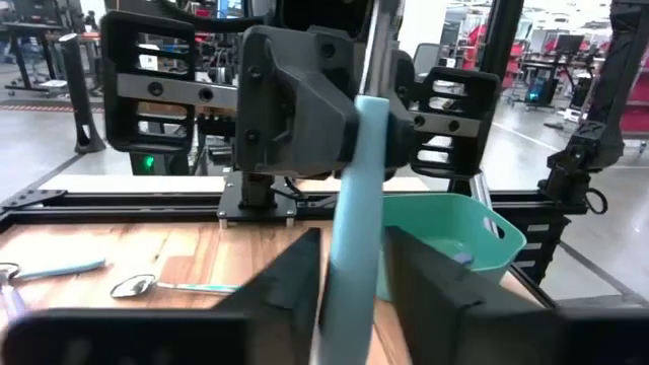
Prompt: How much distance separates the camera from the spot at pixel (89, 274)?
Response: about 40.8cm

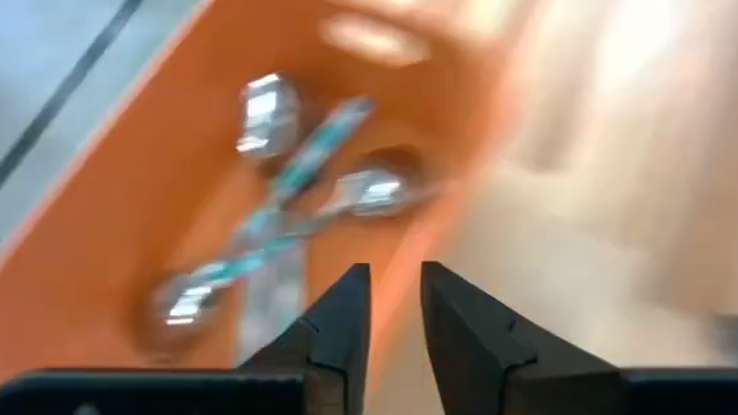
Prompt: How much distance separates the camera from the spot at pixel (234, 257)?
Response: about 21.9cm

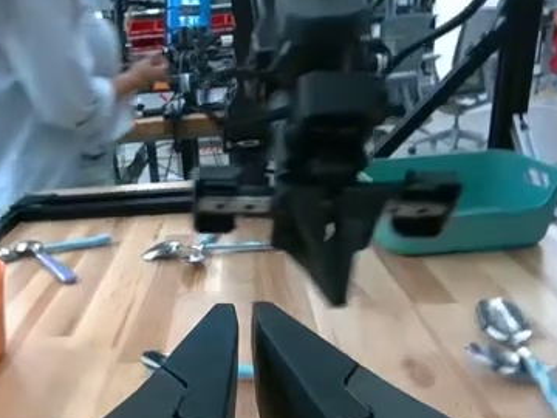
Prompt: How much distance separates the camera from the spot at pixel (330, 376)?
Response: about 7.1cm

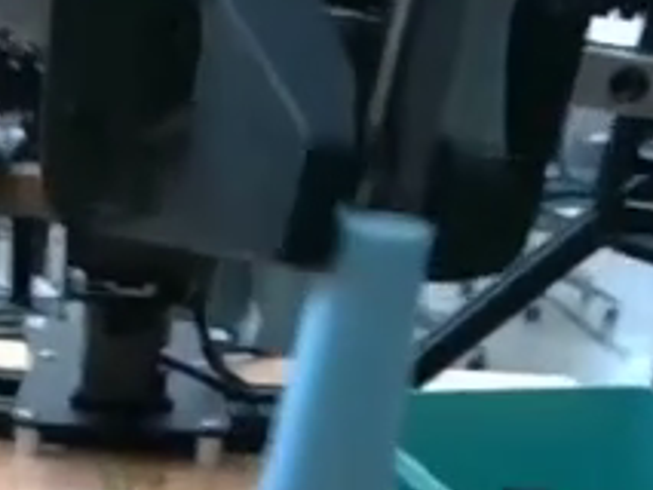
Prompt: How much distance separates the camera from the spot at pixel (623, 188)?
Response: about 18.1cm

